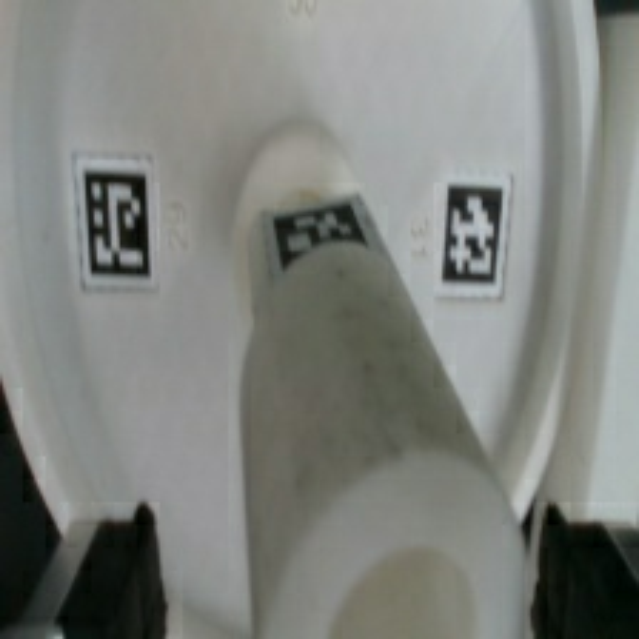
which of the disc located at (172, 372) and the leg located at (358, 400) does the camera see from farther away The more distant is the disc.
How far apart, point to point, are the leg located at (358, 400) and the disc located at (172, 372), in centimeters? 11.7 cm or so.
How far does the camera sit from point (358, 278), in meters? Point (358, 278) sits about 0.082 m away.
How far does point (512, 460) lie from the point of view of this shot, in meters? Point (512, 460) sits about 0.173 m away.
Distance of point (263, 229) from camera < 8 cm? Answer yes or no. No.
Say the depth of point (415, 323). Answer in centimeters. Close to 7.8 cm.
